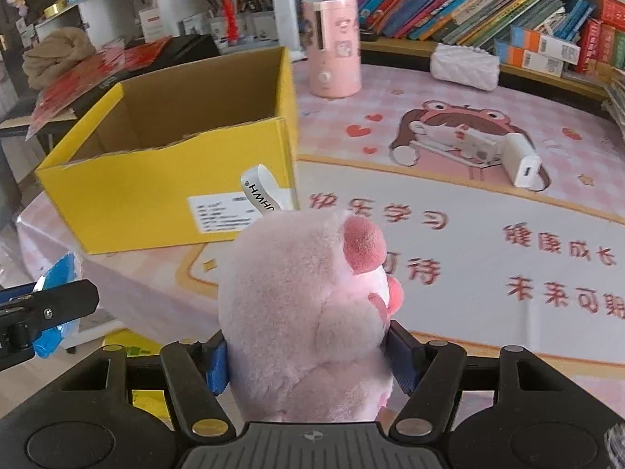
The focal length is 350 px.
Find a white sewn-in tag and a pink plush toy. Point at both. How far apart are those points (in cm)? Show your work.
White sewn-in tag: pixel (261, 192), depth ≈ 12.5 cm
Pink plush toy: pixel (310, 308), depth ≈ 10.3 cm
Offset across the image ≈ 4.2 cm
Depth offset = 12.5 − 10.3 = 2.2 cm
Distance = √(offset across the image² + depth offset²) = √(4.2² + 2.2²) = 4.7 cm
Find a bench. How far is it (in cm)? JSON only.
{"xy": [486, 233], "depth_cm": 29.8}
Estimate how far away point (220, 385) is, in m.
0.099
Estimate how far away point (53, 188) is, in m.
0.255
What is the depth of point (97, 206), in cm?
27.7
